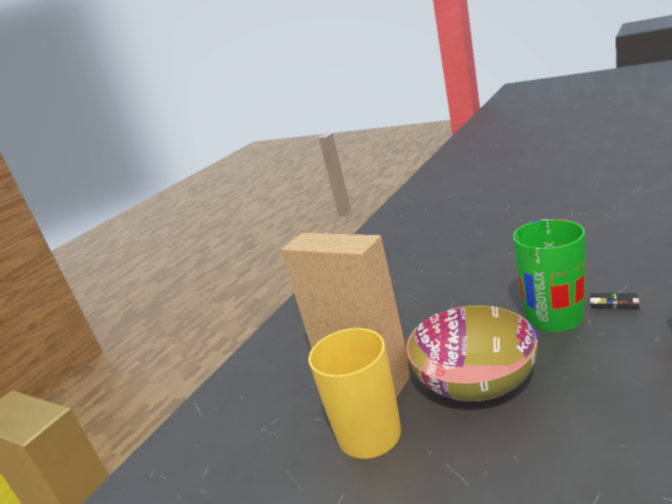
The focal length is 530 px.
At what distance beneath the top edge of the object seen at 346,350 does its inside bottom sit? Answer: approx. 4 in
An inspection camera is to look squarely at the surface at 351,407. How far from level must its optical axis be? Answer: approx. 2 degrees
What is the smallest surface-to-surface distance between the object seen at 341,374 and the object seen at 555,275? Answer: approx. 8 in
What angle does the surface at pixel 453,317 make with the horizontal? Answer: approx. 82 degrees
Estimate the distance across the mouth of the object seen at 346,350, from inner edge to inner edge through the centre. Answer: approx. 3 in
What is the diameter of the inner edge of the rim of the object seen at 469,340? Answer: approx. 5 in
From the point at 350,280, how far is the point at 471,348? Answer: approx. 7 in
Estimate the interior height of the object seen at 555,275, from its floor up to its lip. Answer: approx. 4 in
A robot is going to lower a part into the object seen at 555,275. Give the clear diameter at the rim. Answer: approx. 3 in
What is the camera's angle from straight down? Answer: approx. 66 degrees
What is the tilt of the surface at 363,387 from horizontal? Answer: approx. 89 degrees
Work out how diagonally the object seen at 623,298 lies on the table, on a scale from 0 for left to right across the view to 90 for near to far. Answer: approx. 23 degrees
